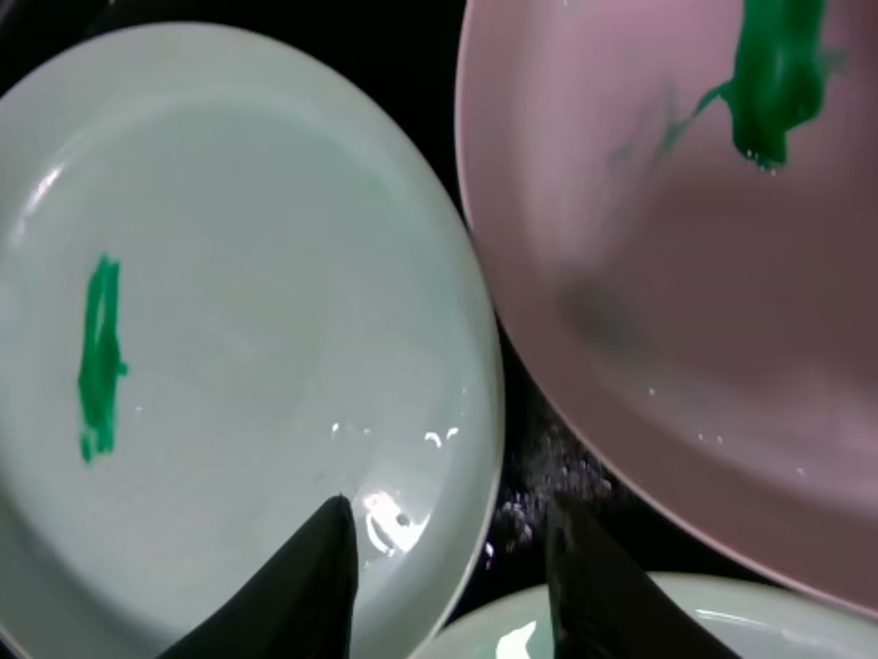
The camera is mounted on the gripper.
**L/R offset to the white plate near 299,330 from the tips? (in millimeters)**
37 millimeters to the left

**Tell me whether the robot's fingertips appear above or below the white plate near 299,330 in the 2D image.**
below

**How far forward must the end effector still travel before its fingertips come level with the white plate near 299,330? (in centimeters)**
about 7.1 centimeters

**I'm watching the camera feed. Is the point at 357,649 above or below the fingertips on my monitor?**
below

